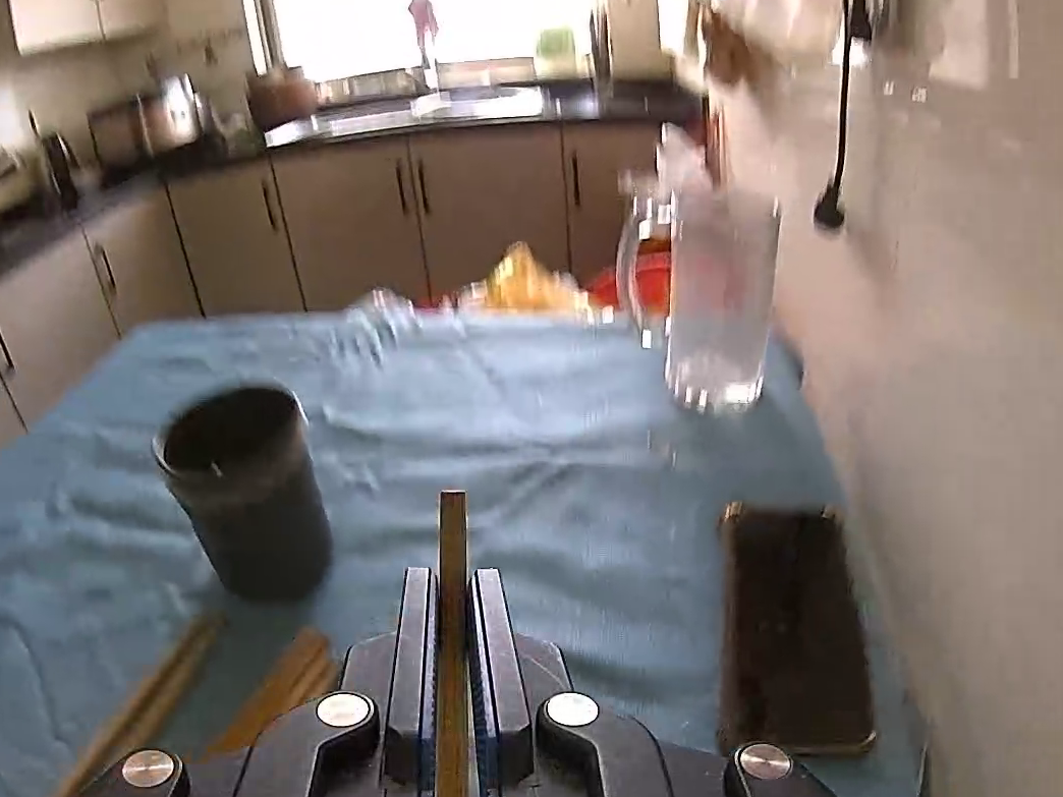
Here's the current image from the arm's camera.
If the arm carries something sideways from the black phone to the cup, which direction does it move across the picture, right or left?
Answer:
left
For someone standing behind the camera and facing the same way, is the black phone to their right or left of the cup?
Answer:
right
